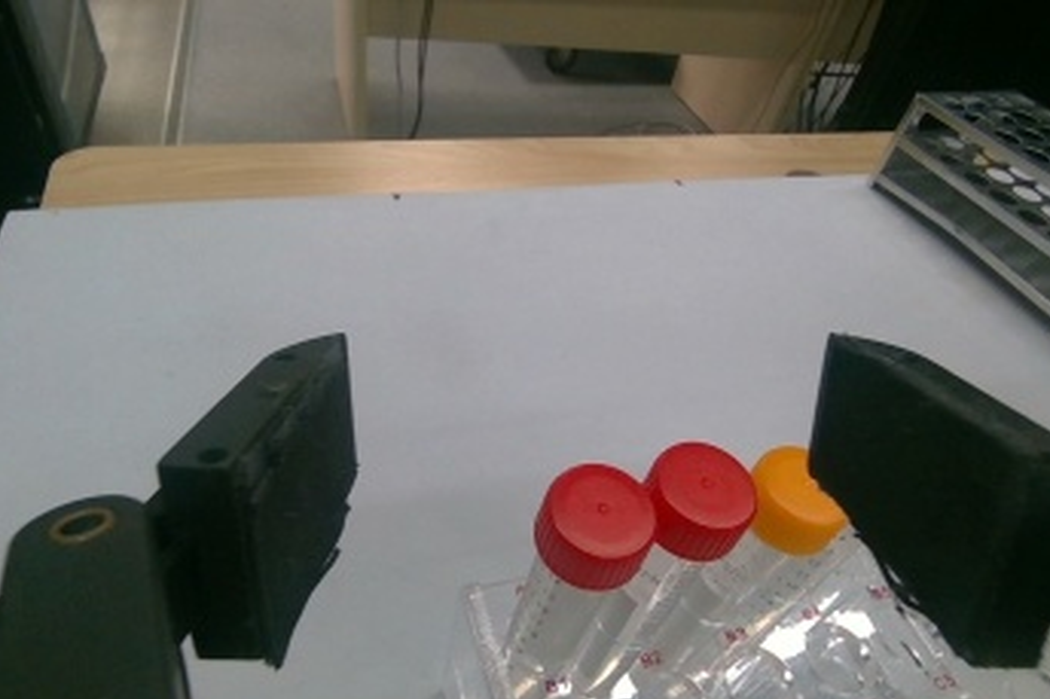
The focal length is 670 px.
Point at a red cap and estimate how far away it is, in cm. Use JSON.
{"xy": [593, 526], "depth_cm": 11.7}
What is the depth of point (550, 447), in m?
0.288
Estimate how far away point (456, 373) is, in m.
0.309
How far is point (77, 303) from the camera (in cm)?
30.5
